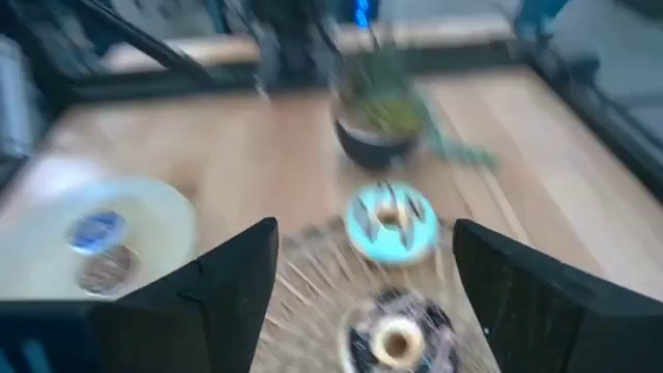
Is the brown donut near (396,338) beyond where the jaws end up after a 60mm advance along their pointing direction?
A: Yes
B: No
A
For the gripper to line up with the brown donut near (396,338), what vertical move in the gripper frame is needed?
A: 122mm up
B: 122mm down
B
The brown donut near (396,338) — left of the gripper or not?
A: No
B: Yes
A
